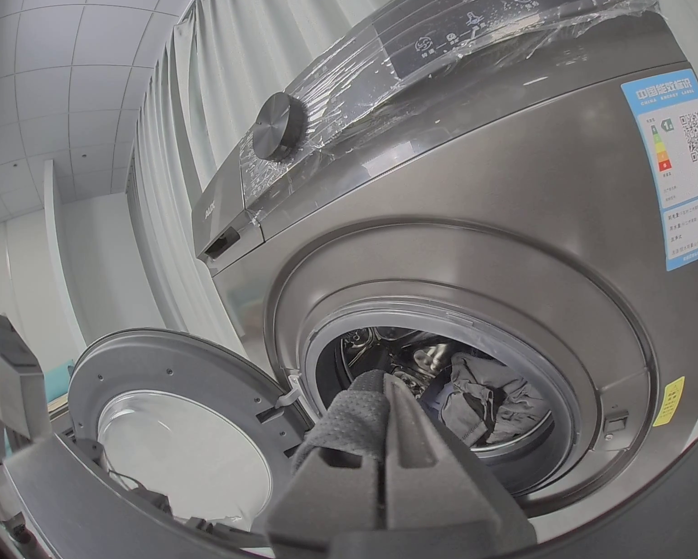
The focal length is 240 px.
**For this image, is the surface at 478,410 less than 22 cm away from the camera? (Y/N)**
N

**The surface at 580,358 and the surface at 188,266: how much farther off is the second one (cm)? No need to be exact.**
129 cm

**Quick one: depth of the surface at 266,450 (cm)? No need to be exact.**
31 cm

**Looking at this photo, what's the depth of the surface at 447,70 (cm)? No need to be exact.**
9 cm

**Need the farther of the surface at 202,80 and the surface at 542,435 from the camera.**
the surface at 202,80

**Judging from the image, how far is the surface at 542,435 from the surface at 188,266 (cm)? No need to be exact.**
179 cm

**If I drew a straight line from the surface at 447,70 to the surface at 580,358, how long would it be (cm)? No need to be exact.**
21 cm

